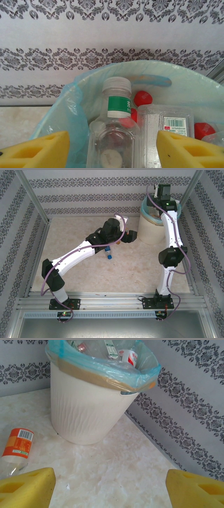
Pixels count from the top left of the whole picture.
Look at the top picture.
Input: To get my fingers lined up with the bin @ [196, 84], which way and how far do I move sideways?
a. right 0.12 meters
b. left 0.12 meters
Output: a
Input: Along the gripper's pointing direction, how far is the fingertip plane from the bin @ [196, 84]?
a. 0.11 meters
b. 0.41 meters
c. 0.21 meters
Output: a
